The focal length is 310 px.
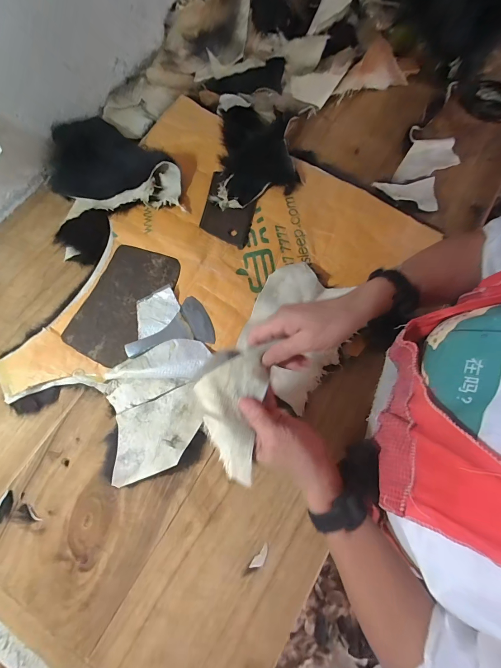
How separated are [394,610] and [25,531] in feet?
1.546

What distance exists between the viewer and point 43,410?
0.475m

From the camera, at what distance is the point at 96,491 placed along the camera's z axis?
0.443 m

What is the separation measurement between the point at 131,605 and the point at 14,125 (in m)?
0.765

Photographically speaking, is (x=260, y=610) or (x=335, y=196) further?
(x=335, y=196)

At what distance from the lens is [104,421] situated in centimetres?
46.8

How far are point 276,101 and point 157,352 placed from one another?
0.588m

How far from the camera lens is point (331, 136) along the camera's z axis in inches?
25.57

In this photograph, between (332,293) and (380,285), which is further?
(332,293)

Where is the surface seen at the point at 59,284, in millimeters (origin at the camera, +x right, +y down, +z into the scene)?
(-336, -88, 539)

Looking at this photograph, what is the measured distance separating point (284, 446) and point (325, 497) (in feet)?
0.236

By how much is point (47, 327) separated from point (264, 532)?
462 mm

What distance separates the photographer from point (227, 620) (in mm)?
397

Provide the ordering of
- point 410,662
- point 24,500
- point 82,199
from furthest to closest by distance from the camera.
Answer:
1. point 82,199
2. point 24,500
3. point 410,662

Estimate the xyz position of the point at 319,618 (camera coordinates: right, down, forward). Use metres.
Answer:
(0.263, 1.080, 1.158)

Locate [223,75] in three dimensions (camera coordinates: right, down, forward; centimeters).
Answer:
(-5.8, -55.9, 66.0)

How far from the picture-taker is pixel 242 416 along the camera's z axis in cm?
33.5

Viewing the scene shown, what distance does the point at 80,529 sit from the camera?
0.429 m

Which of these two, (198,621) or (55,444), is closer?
(198,621)

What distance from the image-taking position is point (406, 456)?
27.8 centimetres

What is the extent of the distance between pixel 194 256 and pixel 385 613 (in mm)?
531

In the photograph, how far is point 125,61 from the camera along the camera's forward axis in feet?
2.034

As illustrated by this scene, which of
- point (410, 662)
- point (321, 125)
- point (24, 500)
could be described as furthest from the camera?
point (321, 125)
